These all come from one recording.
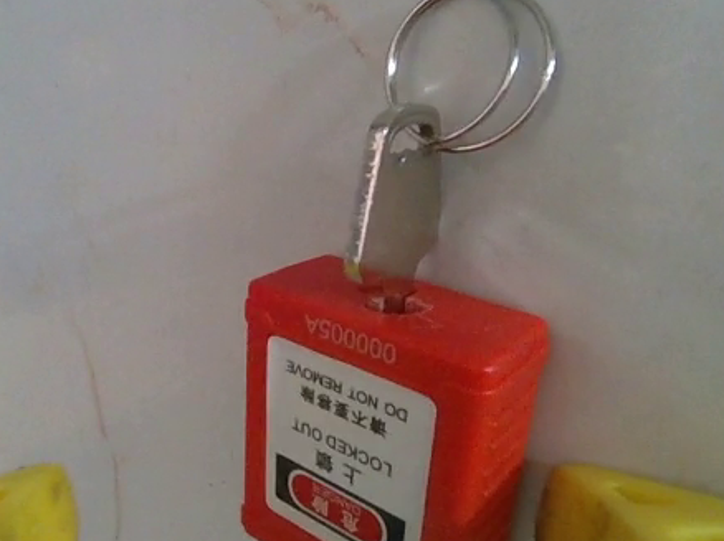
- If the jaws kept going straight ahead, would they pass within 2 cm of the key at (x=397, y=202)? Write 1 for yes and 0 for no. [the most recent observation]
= 0
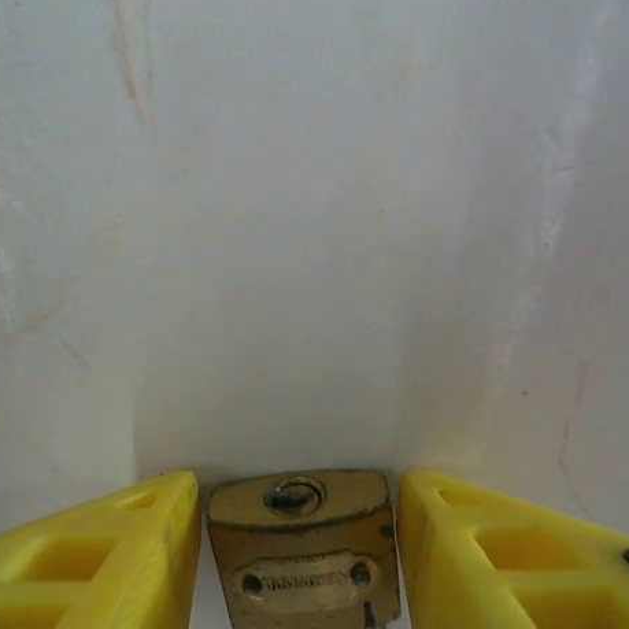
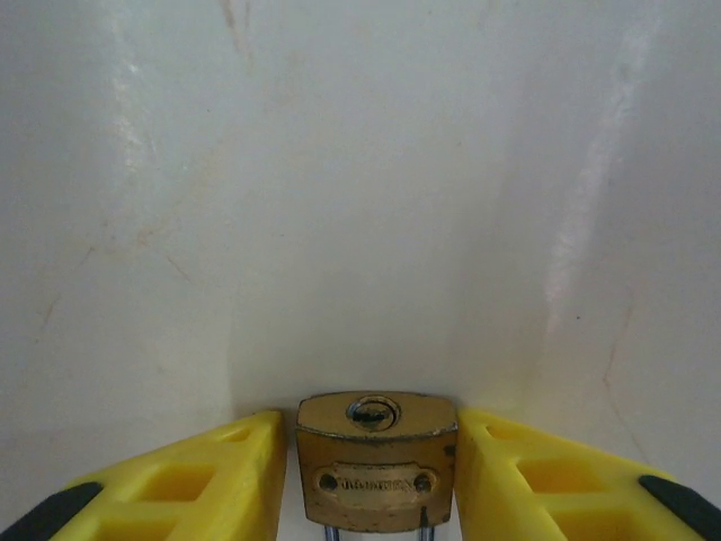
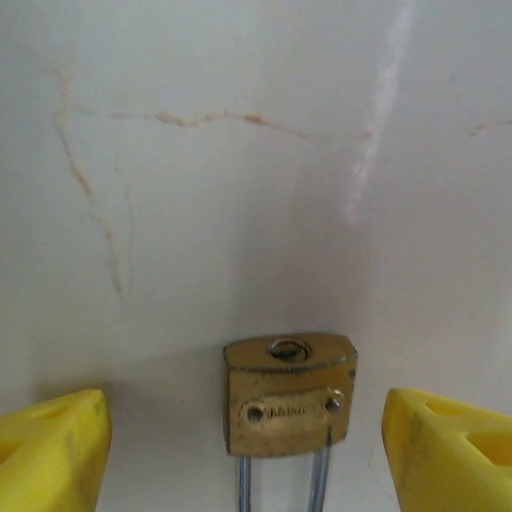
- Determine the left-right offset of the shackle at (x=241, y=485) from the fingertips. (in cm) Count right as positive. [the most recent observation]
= -0.1
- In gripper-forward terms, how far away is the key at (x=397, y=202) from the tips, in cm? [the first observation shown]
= 1.1
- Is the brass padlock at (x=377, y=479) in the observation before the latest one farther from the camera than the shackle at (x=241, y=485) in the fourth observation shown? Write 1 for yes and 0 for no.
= 0
